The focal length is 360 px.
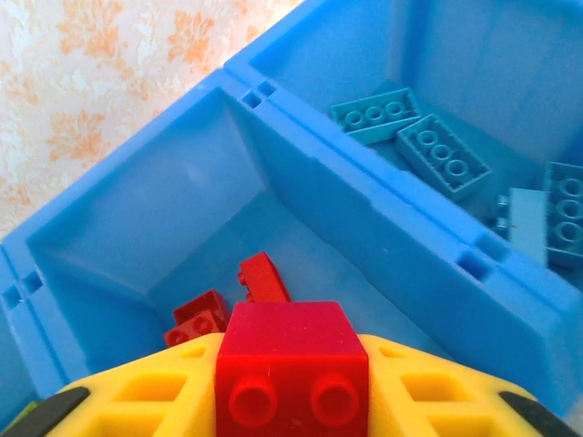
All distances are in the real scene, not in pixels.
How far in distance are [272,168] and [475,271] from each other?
5.53 inches

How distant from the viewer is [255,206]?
289mm

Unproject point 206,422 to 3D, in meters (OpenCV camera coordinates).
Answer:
(-0.015, 0.038, 0.067)

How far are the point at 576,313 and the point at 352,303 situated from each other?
136 millimetres

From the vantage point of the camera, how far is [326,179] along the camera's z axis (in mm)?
175

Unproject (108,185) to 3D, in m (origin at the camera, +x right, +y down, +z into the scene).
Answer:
(-0.097, -0.019, 0.194)

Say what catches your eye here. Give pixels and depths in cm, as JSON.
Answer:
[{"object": "red brick", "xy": [291, 350], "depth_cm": 7.2}]

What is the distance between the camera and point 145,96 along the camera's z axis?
1.152 feet

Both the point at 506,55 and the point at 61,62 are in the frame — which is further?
the point at 61,62

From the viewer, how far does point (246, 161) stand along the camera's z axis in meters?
0.26

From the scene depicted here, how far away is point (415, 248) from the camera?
149 millimetres

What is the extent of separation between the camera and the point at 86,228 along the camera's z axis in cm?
20.0

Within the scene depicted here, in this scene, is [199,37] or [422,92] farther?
[199,37]

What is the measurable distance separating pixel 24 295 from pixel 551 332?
217 millimetres

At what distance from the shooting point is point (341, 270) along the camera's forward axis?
255 mm

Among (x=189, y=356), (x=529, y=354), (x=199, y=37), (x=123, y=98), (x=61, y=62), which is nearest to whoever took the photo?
(x=189, y=356)

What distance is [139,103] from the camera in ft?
1.15

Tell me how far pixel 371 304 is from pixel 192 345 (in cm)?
17.9
